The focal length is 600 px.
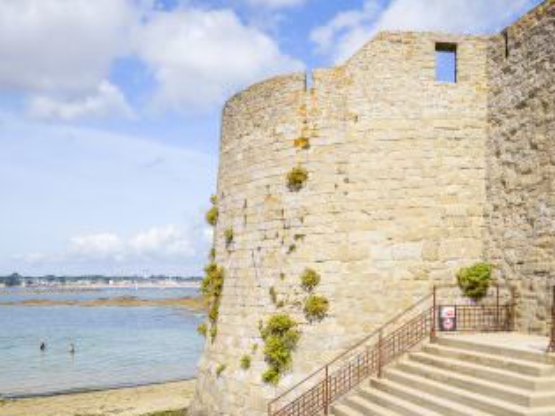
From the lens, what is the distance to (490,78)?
14.5m

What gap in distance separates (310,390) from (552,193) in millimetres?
6513

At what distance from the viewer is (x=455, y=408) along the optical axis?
27.7 ft

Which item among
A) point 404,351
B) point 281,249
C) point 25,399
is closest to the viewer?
point 404,351

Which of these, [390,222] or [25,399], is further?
[25,399]

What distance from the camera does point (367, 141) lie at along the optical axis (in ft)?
46.2

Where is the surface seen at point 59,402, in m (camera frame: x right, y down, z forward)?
(-9.00, 8.23, 25.00)

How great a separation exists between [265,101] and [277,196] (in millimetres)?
2484

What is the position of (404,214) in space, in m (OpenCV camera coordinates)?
(3.01, 0.19, 13.73)

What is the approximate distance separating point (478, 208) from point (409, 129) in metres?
2.50

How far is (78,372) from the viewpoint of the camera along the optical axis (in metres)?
33.9

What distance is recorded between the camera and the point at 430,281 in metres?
13.4

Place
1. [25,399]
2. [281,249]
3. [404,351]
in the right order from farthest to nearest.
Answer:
[25,399] > [281,249] > [404,351]

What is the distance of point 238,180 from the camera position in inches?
627

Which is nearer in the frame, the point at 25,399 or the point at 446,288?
the point at 446,288

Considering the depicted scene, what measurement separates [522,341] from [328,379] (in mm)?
3977

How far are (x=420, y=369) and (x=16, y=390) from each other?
79.5 feet

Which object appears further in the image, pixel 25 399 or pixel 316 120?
pixel 25 399

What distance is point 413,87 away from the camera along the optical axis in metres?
14.3

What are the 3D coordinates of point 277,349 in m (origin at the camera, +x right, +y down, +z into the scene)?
(0.05, 3.28, 13.37)

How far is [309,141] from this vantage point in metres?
14.4

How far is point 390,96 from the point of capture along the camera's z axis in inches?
560

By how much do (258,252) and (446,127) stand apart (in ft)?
17.9
